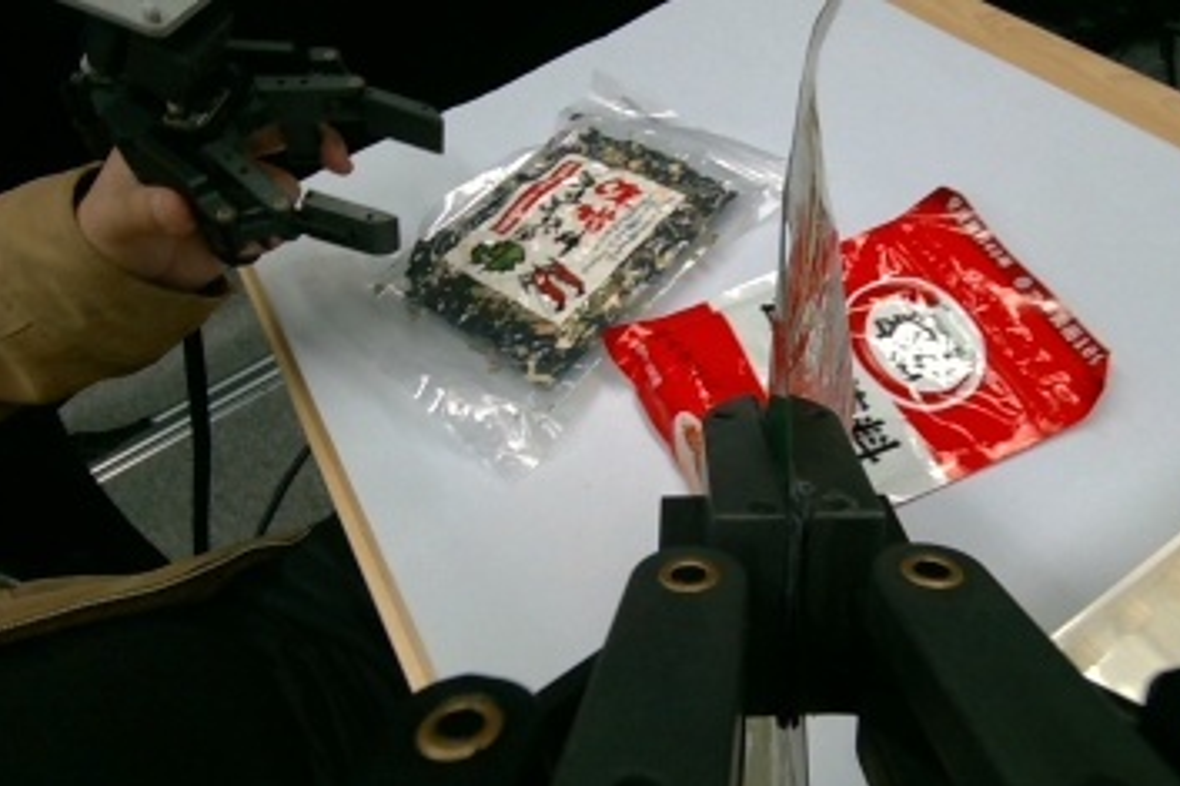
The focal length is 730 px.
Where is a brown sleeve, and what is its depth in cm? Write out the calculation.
Location: (88, 322)
Edge pixels: (42, 178), (116, 371)
Size in the image = √((116 − 42)² + (371 − 178)²) = 207 px
Actual size ≈ 10.1 cm
Depth = focal length × actual size / size in the image = 730 × 10.1 / 207 = 35.6 cm
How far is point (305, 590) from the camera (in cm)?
43.4
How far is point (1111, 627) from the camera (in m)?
0.28
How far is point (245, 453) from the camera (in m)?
1.25
